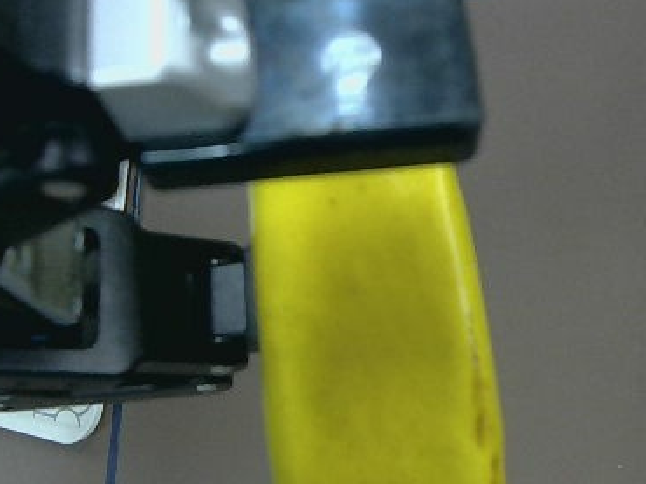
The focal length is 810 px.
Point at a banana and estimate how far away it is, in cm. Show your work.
Position in the image: (383, 413)
Opposite edges: (267, 433), (500, 412)
Size in pixels = √((500 - 267)² + (433 - 412)²) = 234 px
Actual size ≈ 3.8 cm
Depth = focal length × actual size / size in pixels = 810 × 3.8 / 234 = 13.2 cm
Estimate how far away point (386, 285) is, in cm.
13.0
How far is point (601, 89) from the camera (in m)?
0.434
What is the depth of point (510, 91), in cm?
46.2
